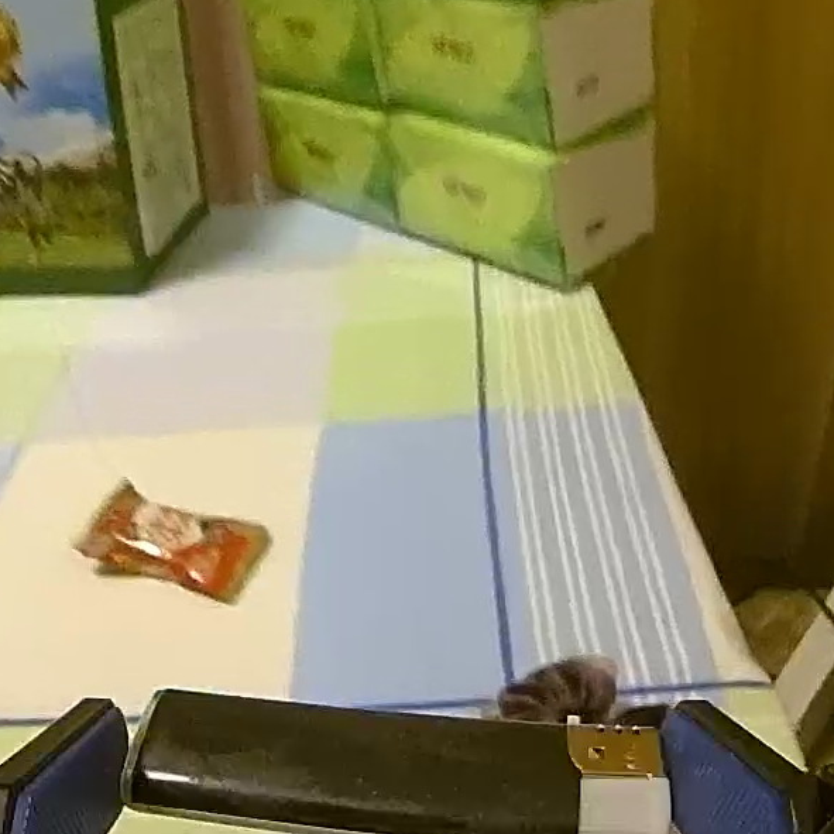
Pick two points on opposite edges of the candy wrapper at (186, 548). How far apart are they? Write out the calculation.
Real span ≈ 6.9 cm
Opposite edges: (93, 519), (253, 570)
Span in pixels = sqrt((253 - 93)^2 + (570 - 519)^2) = 168 px
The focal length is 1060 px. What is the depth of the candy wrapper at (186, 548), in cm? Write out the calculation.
Depth = focal length * real span / span in pixels = 1060 * 6.9 / 168 = 43.5 cm
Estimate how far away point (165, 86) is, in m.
0.61
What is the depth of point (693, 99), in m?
0.69
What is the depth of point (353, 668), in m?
0.37
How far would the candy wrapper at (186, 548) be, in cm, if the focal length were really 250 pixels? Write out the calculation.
Depth = focal length * real span / span in pixels = 250 * 6.9 / 168 = 10.3 cm
